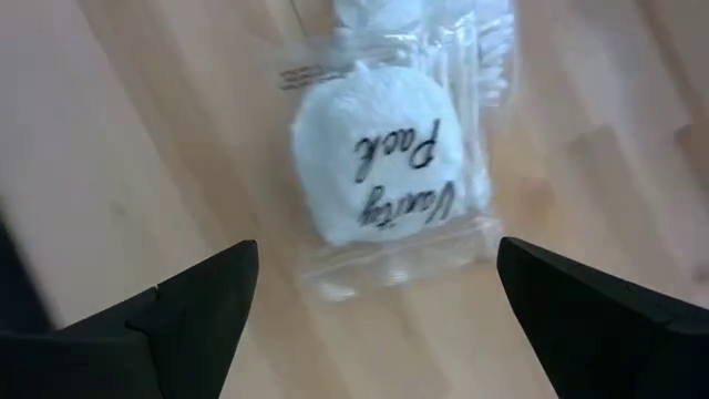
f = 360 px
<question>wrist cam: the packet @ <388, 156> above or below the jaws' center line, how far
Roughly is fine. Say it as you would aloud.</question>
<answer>Up two centimetres.</answer>
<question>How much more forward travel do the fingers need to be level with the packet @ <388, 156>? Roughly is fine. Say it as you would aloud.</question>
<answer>Five centimetres.</answer>
